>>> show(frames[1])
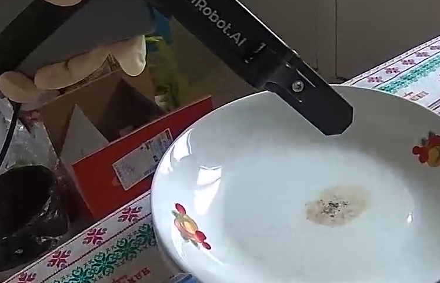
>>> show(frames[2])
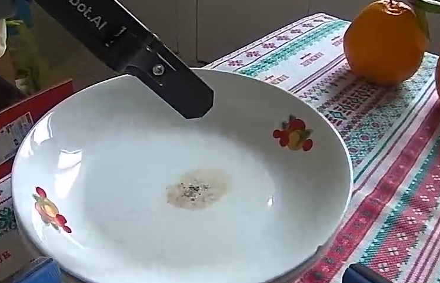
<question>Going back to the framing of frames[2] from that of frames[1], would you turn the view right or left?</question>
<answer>right</answer>
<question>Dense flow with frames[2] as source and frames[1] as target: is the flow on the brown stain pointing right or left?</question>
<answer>right</answer>
